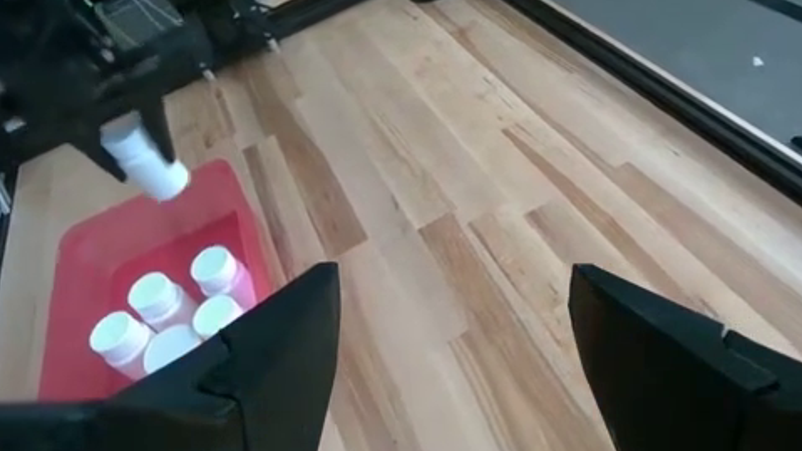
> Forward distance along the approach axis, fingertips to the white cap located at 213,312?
~0.265 m
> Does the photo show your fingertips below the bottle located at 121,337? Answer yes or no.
no
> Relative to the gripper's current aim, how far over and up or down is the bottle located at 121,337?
0.242 m left and 0.206 m down
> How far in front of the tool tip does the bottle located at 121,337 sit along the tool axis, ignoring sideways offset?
~0.264 m
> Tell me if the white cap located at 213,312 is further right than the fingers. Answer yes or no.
no
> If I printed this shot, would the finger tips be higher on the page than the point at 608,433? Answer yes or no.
yes
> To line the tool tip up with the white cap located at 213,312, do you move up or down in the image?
down
